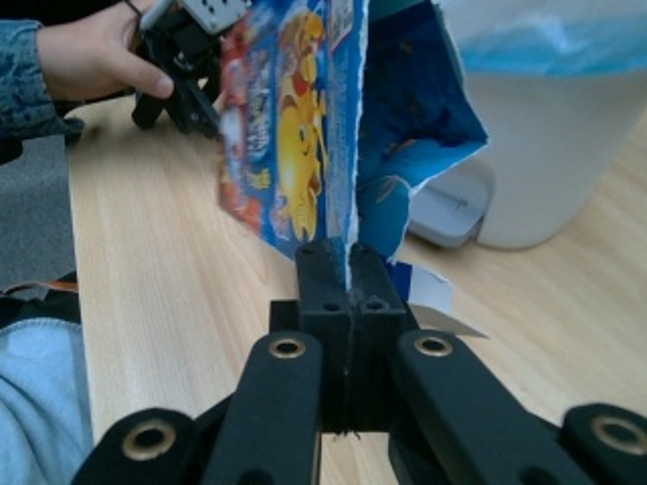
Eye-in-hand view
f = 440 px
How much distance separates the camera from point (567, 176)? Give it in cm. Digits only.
28.0
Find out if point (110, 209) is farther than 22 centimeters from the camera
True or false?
True
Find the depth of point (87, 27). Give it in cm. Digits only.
33.4
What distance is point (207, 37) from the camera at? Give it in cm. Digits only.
34.6
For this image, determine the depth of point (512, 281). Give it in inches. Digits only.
12.3
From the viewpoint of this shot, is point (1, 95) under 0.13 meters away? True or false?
False
